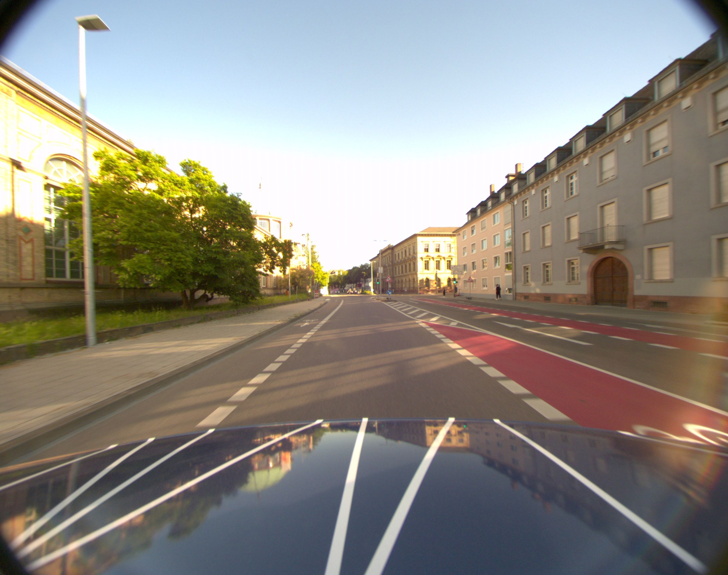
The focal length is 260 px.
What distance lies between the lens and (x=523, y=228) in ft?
86.8

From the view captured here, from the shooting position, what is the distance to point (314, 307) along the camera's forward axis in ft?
77.2

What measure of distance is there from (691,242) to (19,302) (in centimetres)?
2987

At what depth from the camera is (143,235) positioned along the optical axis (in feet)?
30.7

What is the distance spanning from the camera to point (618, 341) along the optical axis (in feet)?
23.9

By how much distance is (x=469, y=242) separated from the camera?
130 ft

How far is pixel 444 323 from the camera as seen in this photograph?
1097 centimetres

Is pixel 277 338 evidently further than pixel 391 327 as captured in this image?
No

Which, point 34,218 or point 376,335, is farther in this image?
point 34,218

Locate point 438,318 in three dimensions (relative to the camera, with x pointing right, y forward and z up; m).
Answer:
(3.69, 12.85, -1.40)

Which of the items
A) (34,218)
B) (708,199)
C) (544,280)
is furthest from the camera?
(544,280)

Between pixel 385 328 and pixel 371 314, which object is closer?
pixel 385 328

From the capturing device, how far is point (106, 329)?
8.31 metres

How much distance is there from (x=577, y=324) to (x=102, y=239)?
1822cm

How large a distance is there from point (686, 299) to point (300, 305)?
86.5 feet

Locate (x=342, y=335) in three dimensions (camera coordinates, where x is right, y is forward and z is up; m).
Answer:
(-0.86, 9.60, -1.68)

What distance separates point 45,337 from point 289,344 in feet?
19.2

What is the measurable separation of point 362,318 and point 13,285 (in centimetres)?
1414

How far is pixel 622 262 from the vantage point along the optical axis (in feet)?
54.3

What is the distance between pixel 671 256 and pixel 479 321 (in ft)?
38.3

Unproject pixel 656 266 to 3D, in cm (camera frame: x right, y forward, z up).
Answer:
(1653, 1453, 135)

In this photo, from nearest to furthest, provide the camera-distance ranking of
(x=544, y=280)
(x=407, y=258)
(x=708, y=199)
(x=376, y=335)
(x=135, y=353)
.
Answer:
(x=135, y=353) → (x=376, y=335) → (x=708, y=199) → (x=544, y=280) → (x=407, y=258)

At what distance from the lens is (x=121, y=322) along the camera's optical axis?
854 cm
